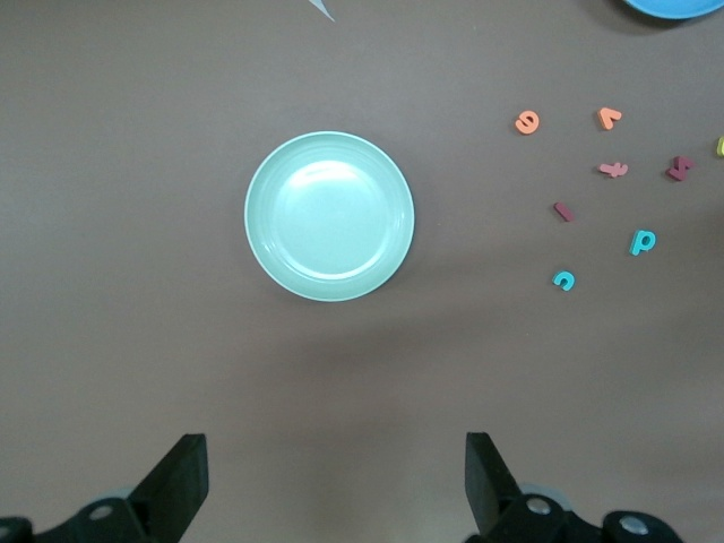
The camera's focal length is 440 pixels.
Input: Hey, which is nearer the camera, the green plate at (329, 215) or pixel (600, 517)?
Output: the green plate at (329, 215)
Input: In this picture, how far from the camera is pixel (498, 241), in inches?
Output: 21.4 in
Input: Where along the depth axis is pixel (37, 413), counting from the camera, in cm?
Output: 57.7 cm
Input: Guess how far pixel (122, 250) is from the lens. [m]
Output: 0.538 m
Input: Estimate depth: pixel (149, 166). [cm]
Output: 51.9 cm
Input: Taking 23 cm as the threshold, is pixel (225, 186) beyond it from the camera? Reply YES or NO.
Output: YES
